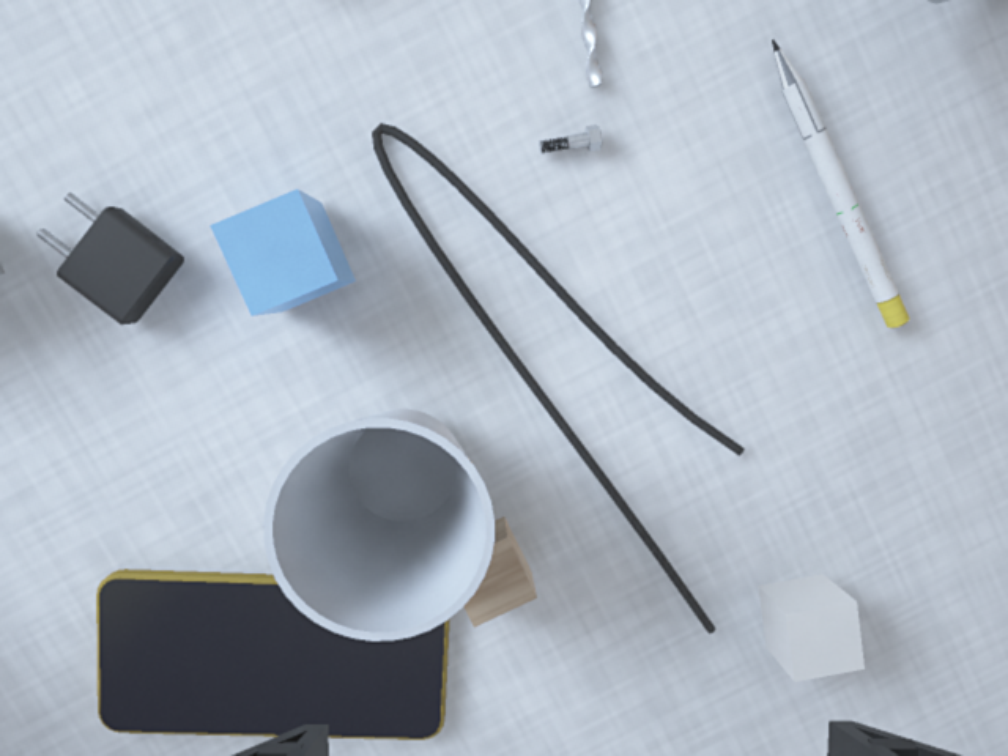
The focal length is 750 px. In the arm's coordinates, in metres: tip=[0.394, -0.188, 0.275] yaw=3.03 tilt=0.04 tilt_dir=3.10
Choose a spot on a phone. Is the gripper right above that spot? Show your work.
Phone: pixel (254, 663)
Where the gripper would land: (502, 426)
Offset right in the picture ~ -0.114 m
Offset up in the picture ~ -0.106 m
Picture right, in the arm's axes = (cos(yaw), sin(yaw)) = (cos(3.03), sin(3.03)) = (-0.994, 0.111)
Picture up, in the arm's axes = (-sin(yaw), cos(yaw)) = (-0.111, -0.994)
Move = offset right * picture right + offset up * picture up = -0.114 * (-0.994, 0.111) + (-0.106) * (-0.111, -0.994) = (0.125, 0.093) m
New position = tip + move = (0.394, -0.188) + (0.125, 0.093) = (0.519, -0.095) m
Distance to move = sqrt(0.125**2 + 0.093**2) = 0.156 m
Lined up (within 0.02 m)? 0.156 >= 0.02, so no
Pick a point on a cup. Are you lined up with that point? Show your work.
Cup: pixel (380, 526)
Where the gripper would land: (502, 426)
Offset right in the picture ~ -0.055 m
Offset up in the picture ~ -0.041 m
Picture right, in the arm's axes = (cos(yaw), sin(yaw)) = (cos(3.03), sin(3.03)) = (-0.994, 0.111)
Picture up, in the arm's axes = (-sin(yaw), cos(yaw)) = (-0.111, -0.994)
Move = offset right * picture right + offset up * picture up = -0.055 * (-0.994, 0.111) + (-0.041) * (-0.111, -0.994) = (0.059, 0.035) m
New position = tip + move = (0.394, -0.188) + (0.059, 0.035) = (0.453, -0.153) m
Distance to move = sqrt(0.059**2 + 0.035**2) = 0.069 m
Lined up (within 0.02 m)? 0.069 >= 0.02, so no
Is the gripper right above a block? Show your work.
Block: pixel (501, 580)
Where the gripper would land: (502, 426)
Offset right in the picture ~ -0.002 m
Offset up in the picture ~ -0.061 m
Picture right, in the arm's axes = (cos(yaw), sin(yaw)) = (cos(3.03), sin(3.03)) = (-0.994, 0.111)
Picture up, in the arm's axes = (-sin(yaw), cos(yaw)) = (-0.111, -0.994)
Move = offset right * picture right + offset up * picture up = -0.002 * (-0.994, 0.111) + (-0.061) * (-0.111, -0.994) = (0.009, 0.060) m
New position = tip + move = (0.394, -0.188) + (0.009, 0.060) = (0.403, -0.128) m
Distance to move = sqrt(0.009**2 + 0.060**2) = 0.061 m
Lined up (within 0.02 m)? 0.061 >= 0.02, so no
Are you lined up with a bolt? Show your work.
Bolt: pixel (574, 140)
Where the gripper would land: (502, 426)
Offset right in the picture ~ 0.031 m
Offset up in the picture ~ 0.124 m
Picture right, in the arm's axes = (cos(yaw), sin(yaw)) = (cos(3.03), sin(3.03)) = (-0.994, 0.111)
Picture up, in the arm's axes = (-sin(yaw), cos(yaw)) = (-0.111, -0.994)
Move = offset right * picture right + offset up * picture up = 0.031 * (-0.994, 0.111) + 0.124 * (-0.111, -0.994) = (-0.045, -0.120) m
New position = tip + move = (0.394, -0.188) + (-0.045, -0.120) = (0.349, -0.308) m
Distance to move = sqrt((-0.045)**2 + (-0.120)**2) = 0.128 m
Lined up (within 0.02 m)? 0.128 >= 0.02, so no
